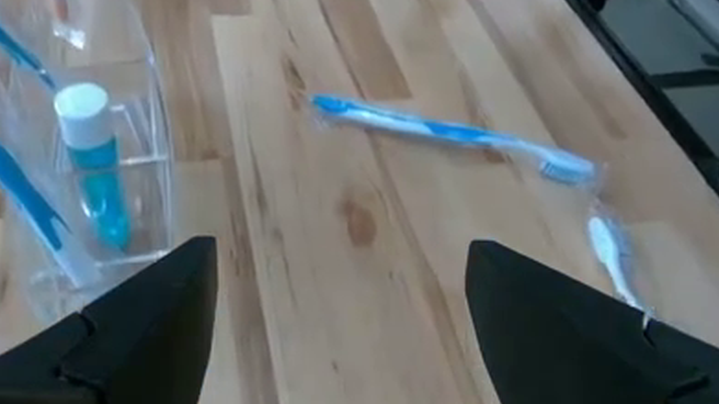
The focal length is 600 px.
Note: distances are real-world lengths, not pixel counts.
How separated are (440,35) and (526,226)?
18.4cm

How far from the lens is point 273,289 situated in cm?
31.6

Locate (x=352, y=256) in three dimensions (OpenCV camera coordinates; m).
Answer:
(-0.005, 0.030, 0.338)

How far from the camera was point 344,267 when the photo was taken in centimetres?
33.3

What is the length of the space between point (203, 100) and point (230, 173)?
6.6 centimetres

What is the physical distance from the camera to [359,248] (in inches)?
13.49

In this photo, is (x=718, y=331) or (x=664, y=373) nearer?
(x=664, y=373)

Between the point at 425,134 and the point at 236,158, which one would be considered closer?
the point at 236,158

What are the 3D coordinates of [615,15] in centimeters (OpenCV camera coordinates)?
(90.6, -67.2, 220.4)

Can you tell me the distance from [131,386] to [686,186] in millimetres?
439

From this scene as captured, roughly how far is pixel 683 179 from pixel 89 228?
38.5 centimetres

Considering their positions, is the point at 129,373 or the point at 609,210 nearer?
the point at 129,373

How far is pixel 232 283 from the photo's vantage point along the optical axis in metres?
0.31

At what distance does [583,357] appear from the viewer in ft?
0.25

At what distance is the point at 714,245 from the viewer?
1.306 ft

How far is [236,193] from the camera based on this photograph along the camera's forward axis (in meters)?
0.35

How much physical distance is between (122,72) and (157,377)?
363 millimetres

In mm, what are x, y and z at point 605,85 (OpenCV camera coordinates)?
(188, -91, 479)

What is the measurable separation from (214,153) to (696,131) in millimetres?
355

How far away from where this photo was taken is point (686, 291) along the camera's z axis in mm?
371

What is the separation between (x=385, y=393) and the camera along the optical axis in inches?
11.61

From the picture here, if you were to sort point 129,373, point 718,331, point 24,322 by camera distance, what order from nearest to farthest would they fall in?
point 129,373
point 24,322
point 718,331

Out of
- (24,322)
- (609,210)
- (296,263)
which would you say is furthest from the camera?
(609,210)
